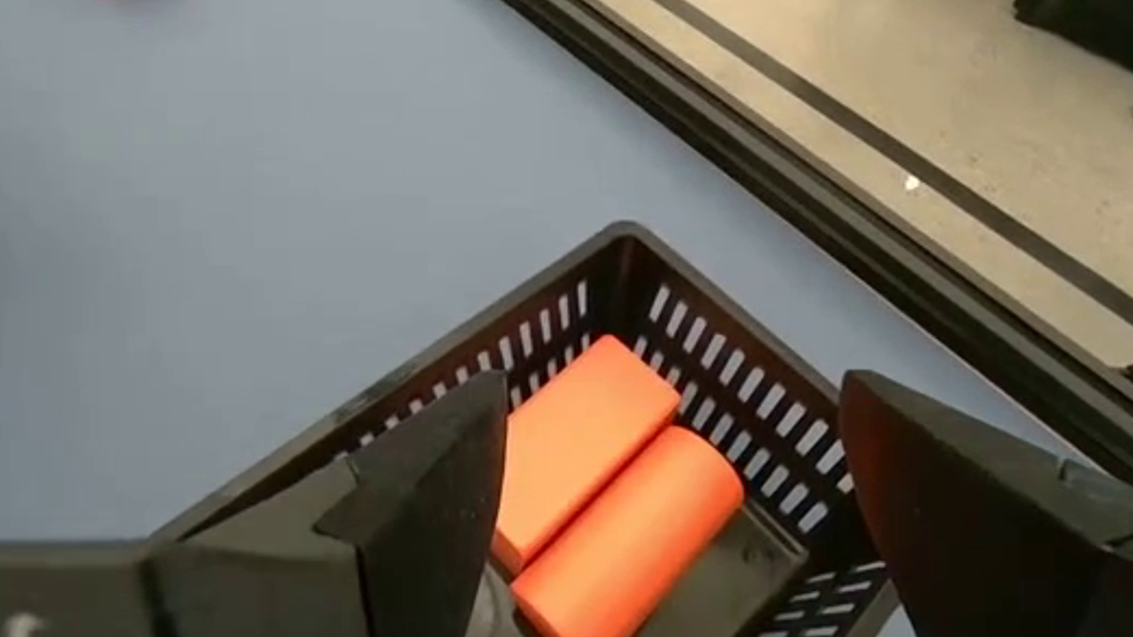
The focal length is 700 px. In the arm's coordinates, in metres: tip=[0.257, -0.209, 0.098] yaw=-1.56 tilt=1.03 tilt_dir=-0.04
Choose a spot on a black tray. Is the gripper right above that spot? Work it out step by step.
Black tray: at (625, 470)
Going straight down, the gripper lands at: (621, 555)
Error right in the picture ≈ 0.001 m
Error up in the picture ≈ 0.022 m
Picture right, in the arm's axes = (cos(yaw), sin(yaw)) = (cos(-1.56), sin(-1.56)) = (0.011, -1.000)
Picture up, in the arm's axes = (-sin(yaw), cos(yaw)) = (1.000, 0.011)
Move = error right × picture right + error up × picture up = 0.001 × (0.011, -1.000) + 0.022 × (1.000, 0.011) = (0.022, -0.001) m
New position = tip + move = (0.257, -0.209) + (0.022, -0.001) = (0.279, -0.210) m
Distance to move = √(0.022² + (-0.001)²) = 0.022 m
Lined up (within 0.02 m)? 0.022 ≥ 0.02, so no
